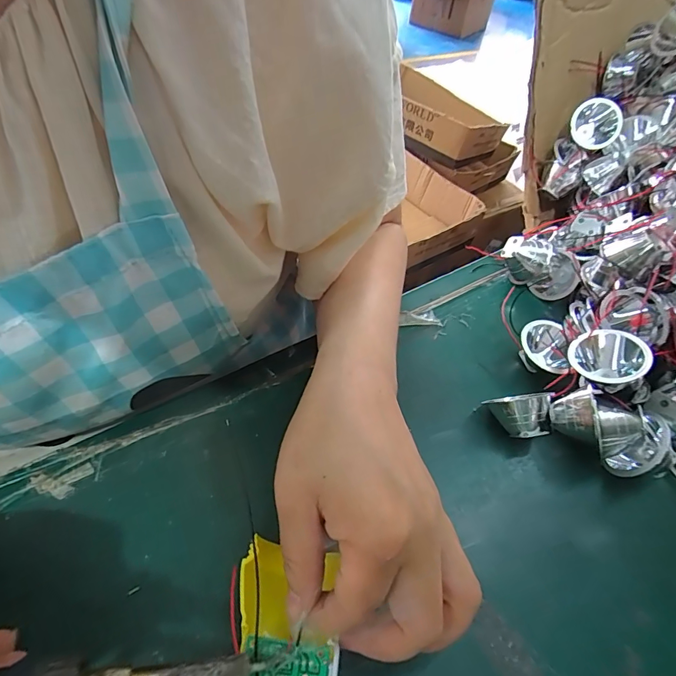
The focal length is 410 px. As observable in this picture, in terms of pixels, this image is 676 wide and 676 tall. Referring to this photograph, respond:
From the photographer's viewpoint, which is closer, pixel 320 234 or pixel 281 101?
pixel 281 101

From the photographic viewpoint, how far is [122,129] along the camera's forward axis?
14.8 centimetres

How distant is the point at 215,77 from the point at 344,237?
10.1 cm

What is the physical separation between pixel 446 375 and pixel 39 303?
25.1cm

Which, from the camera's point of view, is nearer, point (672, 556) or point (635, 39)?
point (672, 556)

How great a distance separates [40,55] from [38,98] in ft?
0.04

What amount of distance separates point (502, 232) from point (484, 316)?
63.4 centimetres

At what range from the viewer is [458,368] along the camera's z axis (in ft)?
1.02

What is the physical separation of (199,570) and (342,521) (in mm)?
109

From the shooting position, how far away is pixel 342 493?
0.15 m

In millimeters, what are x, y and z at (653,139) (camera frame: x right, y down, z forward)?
(279, -176, 363)

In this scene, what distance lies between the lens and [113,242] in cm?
17.1

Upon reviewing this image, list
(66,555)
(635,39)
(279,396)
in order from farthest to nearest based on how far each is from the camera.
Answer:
(635,39) > (279,396) > (66,555)

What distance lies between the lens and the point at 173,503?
233 millimetres

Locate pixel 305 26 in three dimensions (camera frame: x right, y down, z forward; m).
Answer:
(-0.012, -0.115, 0.152)

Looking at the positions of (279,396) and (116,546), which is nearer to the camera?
(116,546)

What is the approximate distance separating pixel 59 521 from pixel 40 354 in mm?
102

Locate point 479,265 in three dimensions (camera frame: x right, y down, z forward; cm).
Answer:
(13.3, -6.9, 38.9)

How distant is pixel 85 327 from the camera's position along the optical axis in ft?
0.61

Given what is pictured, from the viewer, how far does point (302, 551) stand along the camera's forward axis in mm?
166

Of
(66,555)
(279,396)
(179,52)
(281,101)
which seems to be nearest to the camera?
(179,52)

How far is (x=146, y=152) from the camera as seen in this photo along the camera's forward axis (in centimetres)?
15.3

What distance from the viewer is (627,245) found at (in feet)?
1.09
